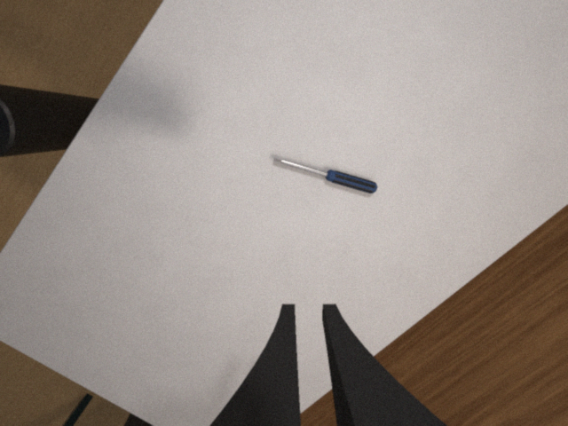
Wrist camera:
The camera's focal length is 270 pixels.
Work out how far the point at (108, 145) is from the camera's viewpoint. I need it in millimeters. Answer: 350mm.
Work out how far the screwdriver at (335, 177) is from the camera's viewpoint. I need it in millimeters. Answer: 349mm.
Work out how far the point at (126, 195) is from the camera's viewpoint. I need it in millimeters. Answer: 372mm.
